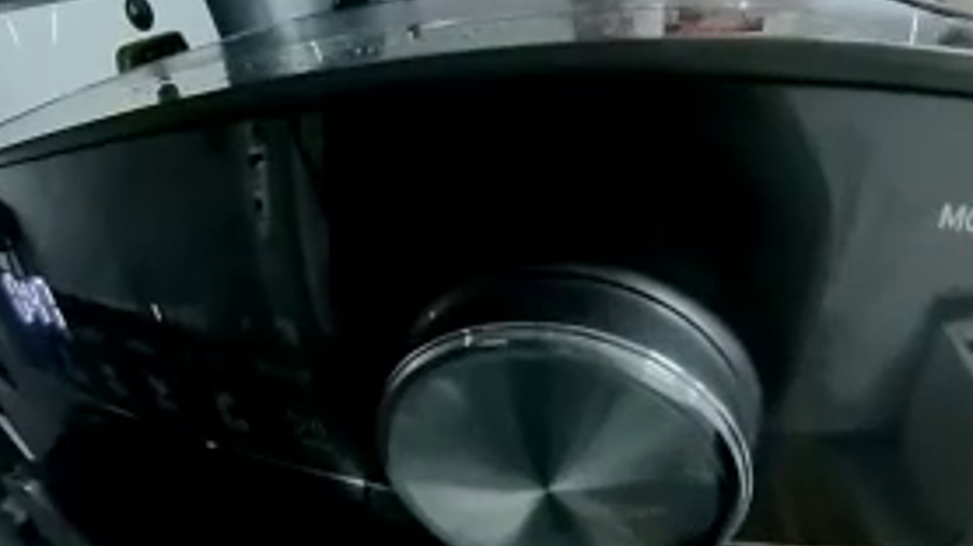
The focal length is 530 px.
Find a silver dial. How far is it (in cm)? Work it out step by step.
Position in the image: (565, 432)
Edge pixels: (380, 414), (750, 446)
Apparent size = sqrt((750 - 380)**2 + (446 - 414)**2) = 371 px
True size ~ 5.8 cm
Depth = focal length * true size / apparent size = 530 * 5.8 / 371 = 8.3 cm
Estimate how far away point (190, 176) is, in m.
0.104
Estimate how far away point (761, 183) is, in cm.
6.5
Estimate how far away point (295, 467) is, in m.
0.120
